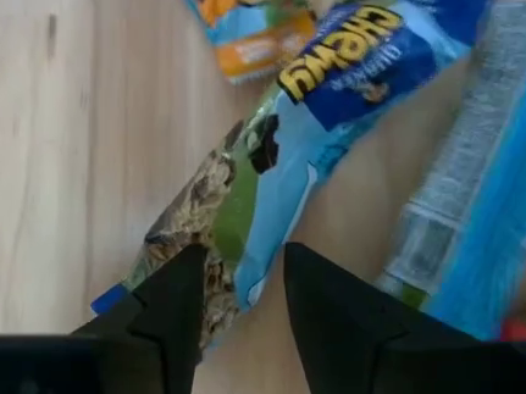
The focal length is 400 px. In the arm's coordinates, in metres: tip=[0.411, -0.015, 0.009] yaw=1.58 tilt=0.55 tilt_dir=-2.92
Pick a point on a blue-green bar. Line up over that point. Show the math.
Blue-green bar: pixel (306, 154)
Where the gripper would land: (247, 262)
Error right in the picture: about 0.016 m
Error up in the picture: about 0.025 m
Picture right, in the arm's axes = (cos(yaw), sin(yaw)) = (cos(1.58), sin(1.58)) = (-0.009, 1.000)
Picture up, in the arm's axes = (-sin(yaw), cos(yaw)) = (-1.000, -0.009)
Move = error right * picture right + error up * picture up = 0.016 * (-0.009, 1.000) + 0.025 * (-1.000, -0.009) = (-0.025, 0.016) m
New position = tip + move = (0.411, -0.015) + (-0.025, 0.016) = (0.386, 0.001) m
Length of the move = sqrt((-0.025)^2 + 0.016^2) = 0.030 m
Lined up before moving (within 0.02 m)? 0.030 >= 0.02, so no
